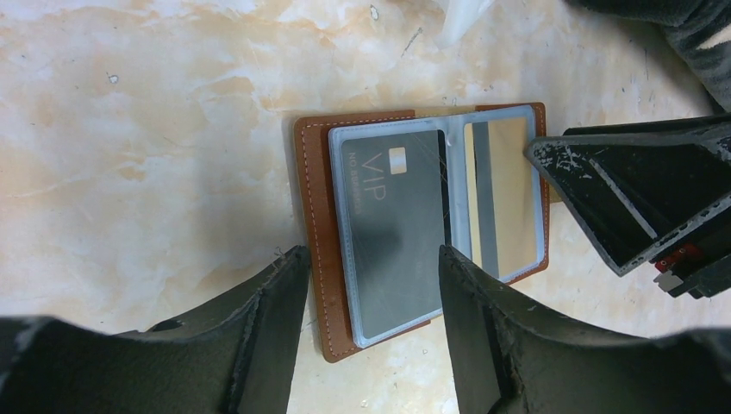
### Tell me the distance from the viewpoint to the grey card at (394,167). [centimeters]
16.0 cm

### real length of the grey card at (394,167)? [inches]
3.5 in

